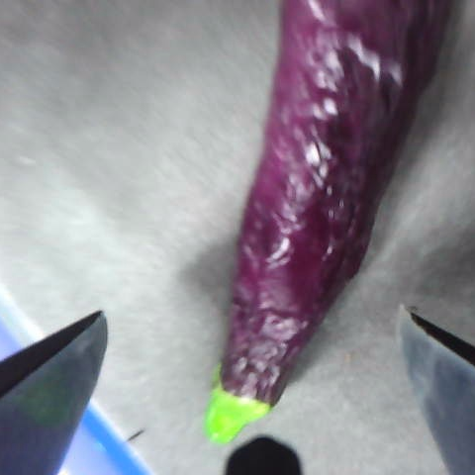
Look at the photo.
Question: To drag the eggplant near column 358, row 58 away from the centre of the photo, which way should it be pulled, right or left? Return JSON.
Answer: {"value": "right"}

Question: From the camera's view, can you rule out the eggplant near column 358, row 58 being to the right of the green cap near column 231, row 411? Return JSON.
Answer: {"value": "no"}

